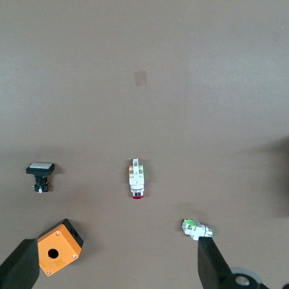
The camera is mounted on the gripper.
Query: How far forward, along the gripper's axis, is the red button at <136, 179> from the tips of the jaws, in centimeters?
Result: 38.5 centimeters
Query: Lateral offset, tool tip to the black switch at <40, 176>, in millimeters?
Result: left by 188 millimeters
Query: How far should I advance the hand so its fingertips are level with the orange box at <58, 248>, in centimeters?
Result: 36.2 centimeters
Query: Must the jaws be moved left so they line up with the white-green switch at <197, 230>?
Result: nope
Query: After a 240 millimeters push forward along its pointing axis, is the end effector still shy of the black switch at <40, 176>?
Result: yep
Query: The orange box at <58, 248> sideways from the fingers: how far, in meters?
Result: left by 0.148 meters
